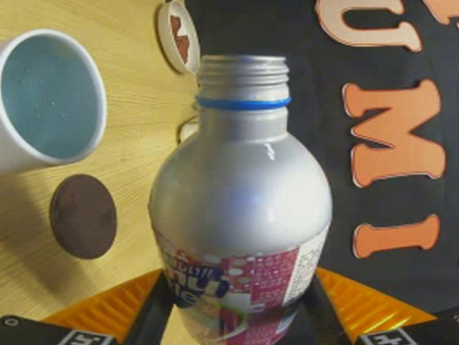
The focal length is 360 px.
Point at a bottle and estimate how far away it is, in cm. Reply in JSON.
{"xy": [241, 201], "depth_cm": 9.5}
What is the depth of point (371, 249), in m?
0.794
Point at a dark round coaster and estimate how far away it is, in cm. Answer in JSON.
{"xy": [83, 215], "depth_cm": 29.4}
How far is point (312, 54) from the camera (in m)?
0.759
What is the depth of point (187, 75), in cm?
65.6
